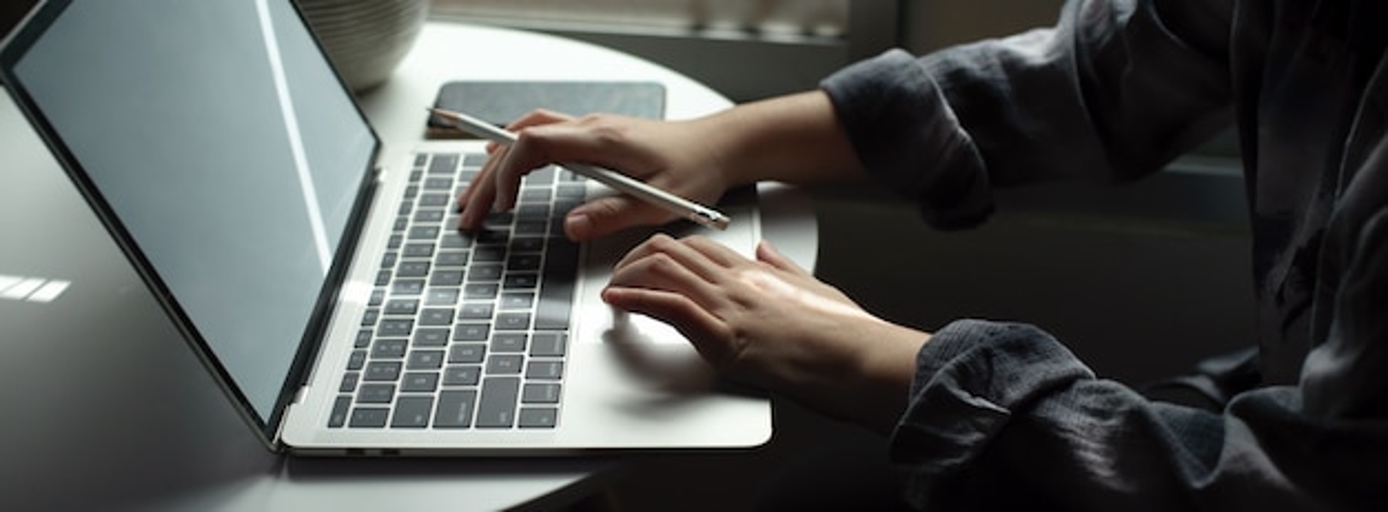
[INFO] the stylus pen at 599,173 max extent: 18 cm
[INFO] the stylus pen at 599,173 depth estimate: 126 cm
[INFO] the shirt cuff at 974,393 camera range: 111 cm
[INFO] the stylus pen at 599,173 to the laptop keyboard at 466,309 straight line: 13 cm
